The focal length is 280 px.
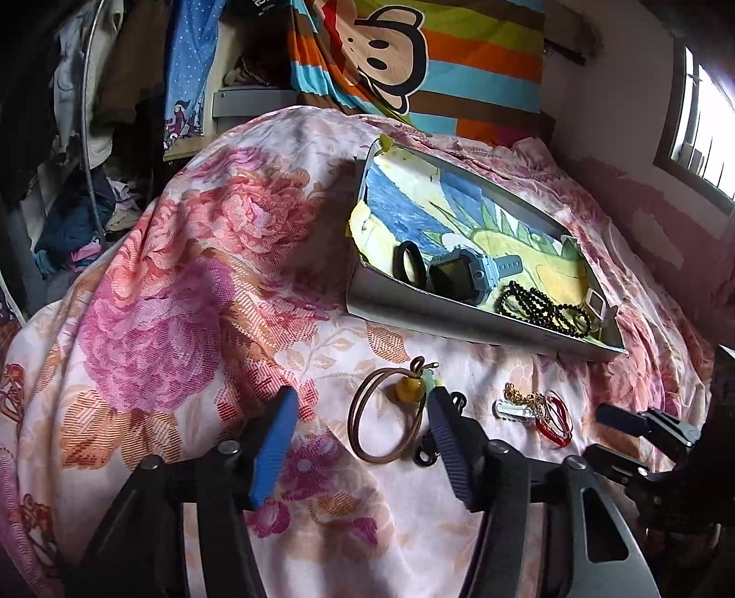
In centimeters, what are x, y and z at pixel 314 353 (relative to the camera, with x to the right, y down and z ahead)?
(-2.7, 1.9, 15.7)

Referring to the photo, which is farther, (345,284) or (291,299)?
(345,284)

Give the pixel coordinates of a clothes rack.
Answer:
[83,115]

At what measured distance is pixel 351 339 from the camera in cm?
17.3

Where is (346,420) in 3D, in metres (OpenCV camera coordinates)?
(-0.009, 0.052, 0.142)

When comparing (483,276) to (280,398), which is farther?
(483,276)

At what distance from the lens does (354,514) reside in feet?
0.330

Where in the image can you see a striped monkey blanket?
[414,60]

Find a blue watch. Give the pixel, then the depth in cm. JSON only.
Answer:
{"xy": [464, 272], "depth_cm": 18.6}

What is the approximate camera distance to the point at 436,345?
7.79 inches

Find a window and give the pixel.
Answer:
(703,120)

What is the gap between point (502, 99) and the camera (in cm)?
108.0

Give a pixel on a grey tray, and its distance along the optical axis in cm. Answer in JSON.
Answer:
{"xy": [460, 318], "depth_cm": 20.1}

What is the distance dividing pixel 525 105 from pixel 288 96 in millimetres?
1304

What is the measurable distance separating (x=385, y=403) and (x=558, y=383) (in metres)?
0.190

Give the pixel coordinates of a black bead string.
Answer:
(542, 308)

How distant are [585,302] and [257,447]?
1.173 feet

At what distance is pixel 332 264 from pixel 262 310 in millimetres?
79

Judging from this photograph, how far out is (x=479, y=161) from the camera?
102.6cm

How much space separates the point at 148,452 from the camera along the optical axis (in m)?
0.092

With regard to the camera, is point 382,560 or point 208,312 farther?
point 208,312

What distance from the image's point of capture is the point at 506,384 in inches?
7.45

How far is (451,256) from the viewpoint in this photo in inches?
7.53
